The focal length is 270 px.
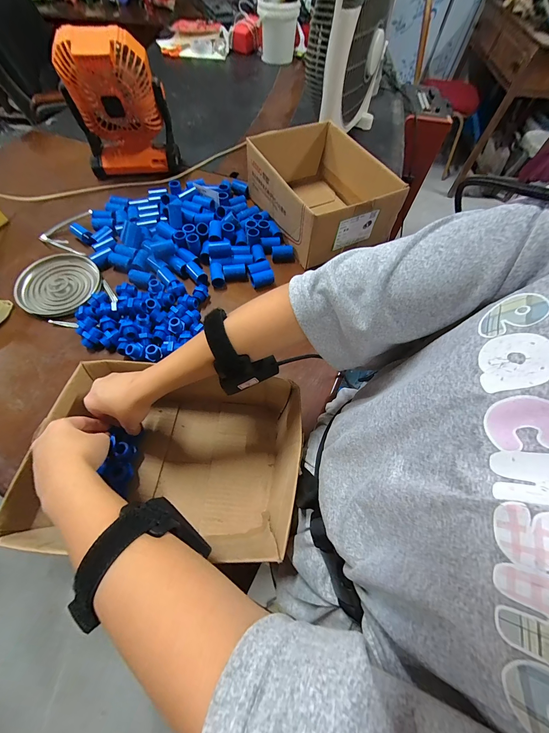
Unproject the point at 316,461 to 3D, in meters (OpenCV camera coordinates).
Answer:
(0.047, 0.107, 0.304)

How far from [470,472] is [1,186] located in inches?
43.37

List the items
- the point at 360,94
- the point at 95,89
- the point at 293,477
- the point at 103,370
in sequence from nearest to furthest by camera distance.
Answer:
the point at 293,477
the point at 103,370
the point at 95,89
the point at 360,94

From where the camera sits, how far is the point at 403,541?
162 mm

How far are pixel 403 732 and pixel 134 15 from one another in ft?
8.45

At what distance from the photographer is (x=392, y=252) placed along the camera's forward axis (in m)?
0.20

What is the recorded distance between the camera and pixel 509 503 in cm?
11.5

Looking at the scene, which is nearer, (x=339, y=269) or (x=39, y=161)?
(x=339, y=269)

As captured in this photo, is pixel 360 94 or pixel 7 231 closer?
pixel 7 231

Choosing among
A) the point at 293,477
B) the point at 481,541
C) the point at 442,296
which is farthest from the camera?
the point at 293,477

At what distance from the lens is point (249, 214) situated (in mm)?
619

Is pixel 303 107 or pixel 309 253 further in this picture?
pixel 303 107

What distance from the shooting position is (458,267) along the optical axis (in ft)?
0.56

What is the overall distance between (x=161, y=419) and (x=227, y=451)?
114mm

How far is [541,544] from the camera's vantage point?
0.10 meters

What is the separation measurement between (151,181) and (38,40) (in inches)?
40.91

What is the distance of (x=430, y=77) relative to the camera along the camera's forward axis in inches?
69.71

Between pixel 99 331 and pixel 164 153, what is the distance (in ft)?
1.67

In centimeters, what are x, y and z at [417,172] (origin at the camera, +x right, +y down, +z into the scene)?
(57.7, -78.7, 111.2)

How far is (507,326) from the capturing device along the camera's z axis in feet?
0.47

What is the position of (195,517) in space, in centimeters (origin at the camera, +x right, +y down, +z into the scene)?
(-10.5, 19.9, 35.5)

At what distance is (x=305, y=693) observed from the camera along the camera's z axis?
4.06 inches

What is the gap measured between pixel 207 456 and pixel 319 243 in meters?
0.44
